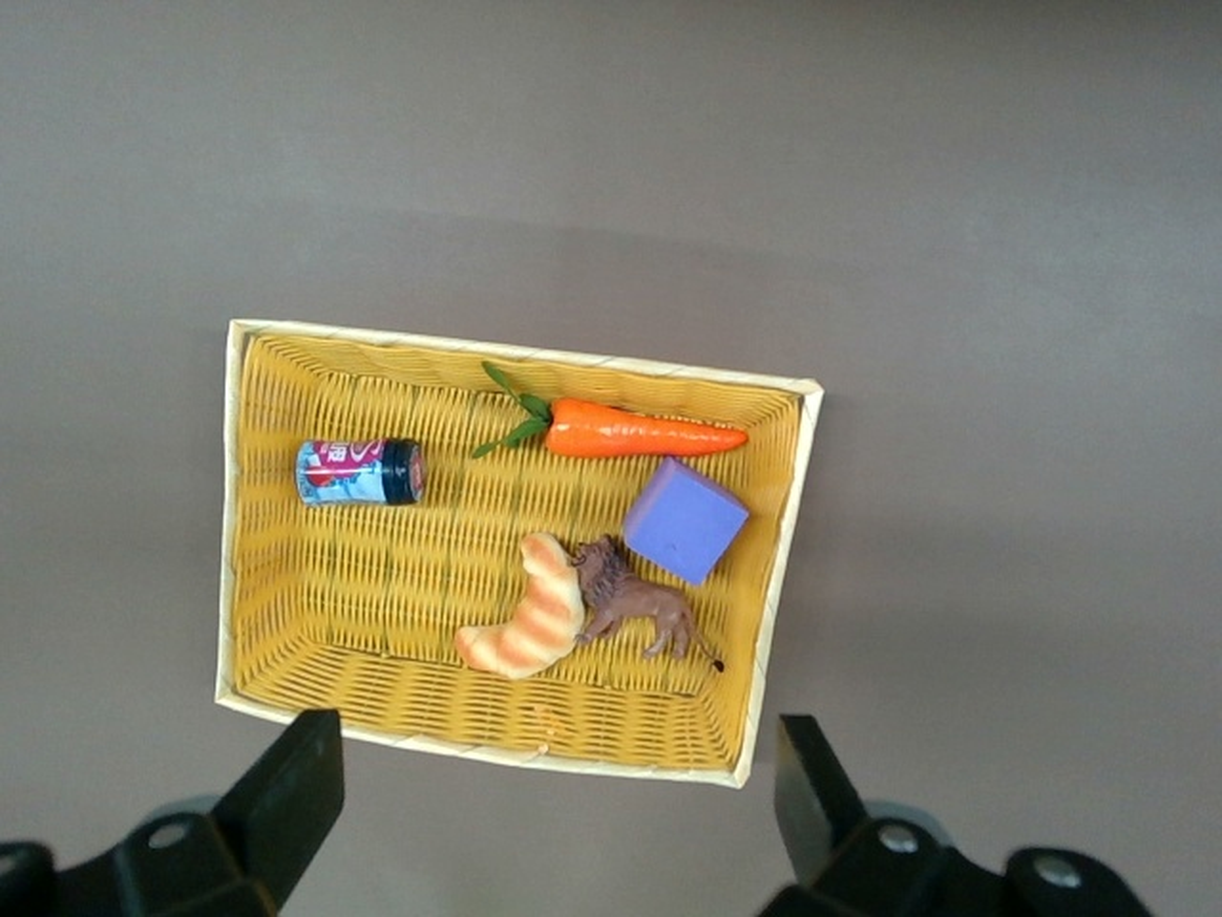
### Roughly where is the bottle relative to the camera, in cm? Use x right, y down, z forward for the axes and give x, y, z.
(-16.4, 0.5, 50.3)

